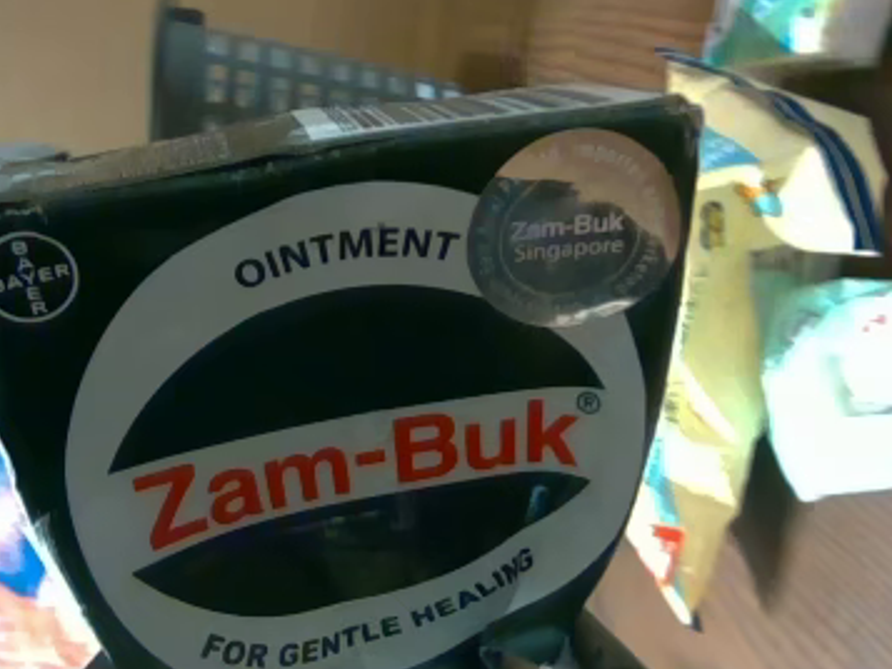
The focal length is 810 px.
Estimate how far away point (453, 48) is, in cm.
81.0
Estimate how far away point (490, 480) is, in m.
0.07
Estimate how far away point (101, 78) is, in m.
0.81
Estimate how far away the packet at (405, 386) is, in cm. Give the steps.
Actual span ≈ 5.6 cm
Edge pixels: (17, 483), (674, 319)
Apparent span = √((674 − 17)² + (483 − 319)²) = 677 px
Distance from the camera = focal length × actual span / apparent span = 810 × 5.6 / 677 = 6.7 cm
